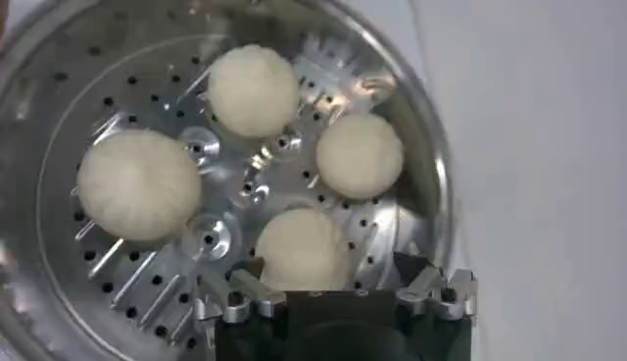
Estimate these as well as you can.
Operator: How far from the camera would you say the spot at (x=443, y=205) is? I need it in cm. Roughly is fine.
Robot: ~24 cm
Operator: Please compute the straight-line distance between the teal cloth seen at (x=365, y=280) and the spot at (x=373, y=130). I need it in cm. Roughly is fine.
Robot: The camera can't see the teal cloth from here.
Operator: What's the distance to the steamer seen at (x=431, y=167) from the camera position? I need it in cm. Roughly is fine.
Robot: ~25 cm
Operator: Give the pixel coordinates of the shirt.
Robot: I'd need a view that shows the shirt, and this one doesn't.
